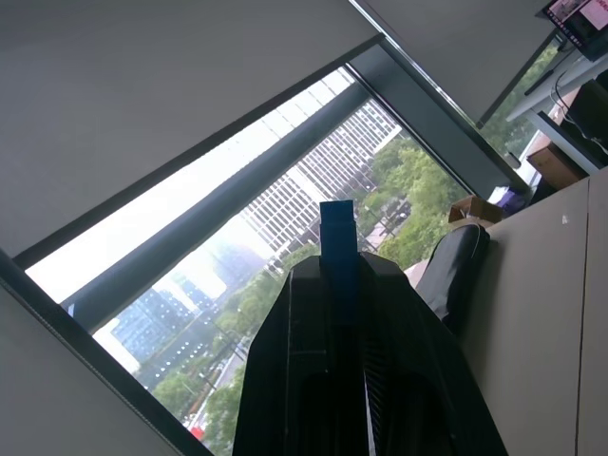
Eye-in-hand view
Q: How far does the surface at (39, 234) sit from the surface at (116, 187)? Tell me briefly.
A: Around 17.5 cm, point to point.
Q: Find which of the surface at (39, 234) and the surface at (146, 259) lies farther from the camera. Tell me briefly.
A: The surface at (146, 259).
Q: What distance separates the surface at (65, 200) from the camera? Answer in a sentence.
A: I'd say 75.4 cm.
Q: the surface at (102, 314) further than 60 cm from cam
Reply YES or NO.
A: YES
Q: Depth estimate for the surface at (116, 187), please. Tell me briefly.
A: 81.5 cm from the camera.
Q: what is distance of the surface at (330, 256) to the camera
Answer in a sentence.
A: It's 9.0 cm away.
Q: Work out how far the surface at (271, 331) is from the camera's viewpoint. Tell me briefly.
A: Looks like 7.2 cm.
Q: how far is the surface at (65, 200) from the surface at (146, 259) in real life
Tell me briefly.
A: ~30.4 cm
